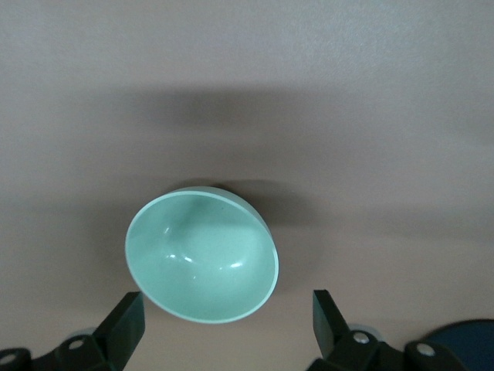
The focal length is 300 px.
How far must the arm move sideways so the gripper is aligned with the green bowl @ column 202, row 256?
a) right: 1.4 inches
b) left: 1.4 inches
b)
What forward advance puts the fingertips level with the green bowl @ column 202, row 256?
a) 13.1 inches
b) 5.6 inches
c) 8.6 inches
b)
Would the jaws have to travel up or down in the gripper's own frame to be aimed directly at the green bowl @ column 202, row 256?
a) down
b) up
a)
